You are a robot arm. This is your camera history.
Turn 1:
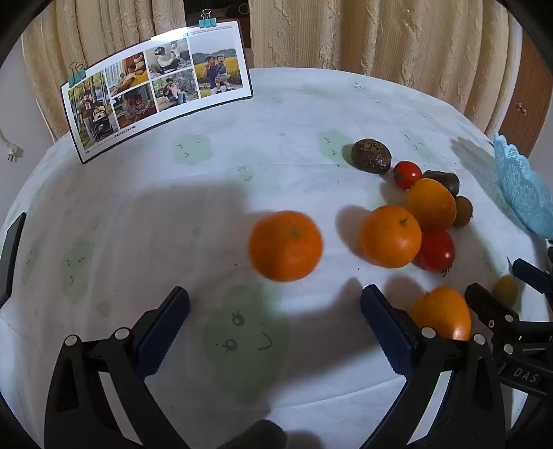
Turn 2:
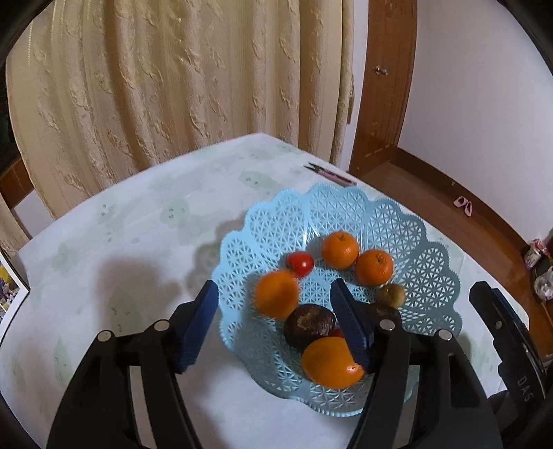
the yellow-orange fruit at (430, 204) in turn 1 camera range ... 12.4 centimetres
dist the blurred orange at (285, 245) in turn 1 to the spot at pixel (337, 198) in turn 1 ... 7.9 centimetres
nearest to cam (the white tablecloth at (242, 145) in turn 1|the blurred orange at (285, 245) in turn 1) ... the blurred orange
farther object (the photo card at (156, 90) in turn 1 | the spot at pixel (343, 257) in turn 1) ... the photo card at (156, 90) in turn 1
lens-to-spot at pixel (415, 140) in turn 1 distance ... 22.3 centimetres
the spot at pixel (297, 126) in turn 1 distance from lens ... 22.6 centimetres
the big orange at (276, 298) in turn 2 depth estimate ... 15.3 centimetres
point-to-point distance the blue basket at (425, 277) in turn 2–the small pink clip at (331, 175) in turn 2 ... 23.2 centimetres
